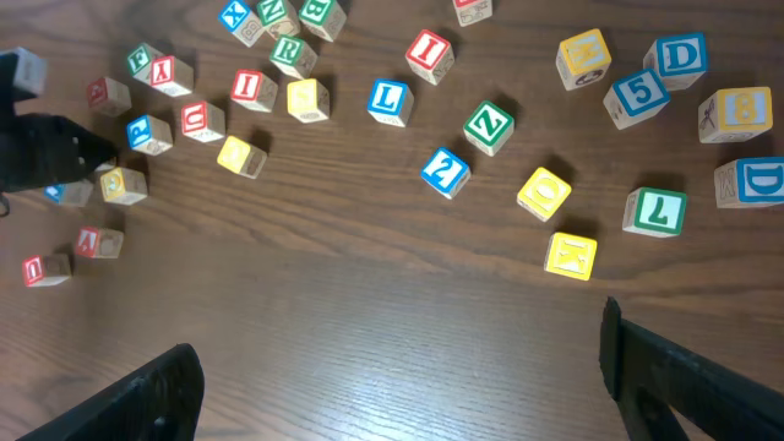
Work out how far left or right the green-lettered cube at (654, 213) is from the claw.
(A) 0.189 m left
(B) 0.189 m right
(B) 0.189 m right
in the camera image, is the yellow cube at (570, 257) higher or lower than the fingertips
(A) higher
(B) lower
(A) higher
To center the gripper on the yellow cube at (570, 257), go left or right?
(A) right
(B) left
(A) right
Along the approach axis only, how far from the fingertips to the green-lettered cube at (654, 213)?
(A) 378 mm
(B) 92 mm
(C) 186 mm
(C) 186 mm
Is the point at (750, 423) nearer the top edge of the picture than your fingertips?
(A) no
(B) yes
(A) no
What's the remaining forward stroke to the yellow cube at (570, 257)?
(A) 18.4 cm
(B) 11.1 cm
(A) 18.4 cm
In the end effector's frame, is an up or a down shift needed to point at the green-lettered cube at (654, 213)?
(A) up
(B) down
(B) down
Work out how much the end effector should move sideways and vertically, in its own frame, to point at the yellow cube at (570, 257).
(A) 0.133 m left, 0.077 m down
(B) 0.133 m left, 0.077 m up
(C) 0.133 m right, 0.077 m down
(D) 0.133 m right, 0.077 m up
(C) 0.133 m right, 0.077 m down
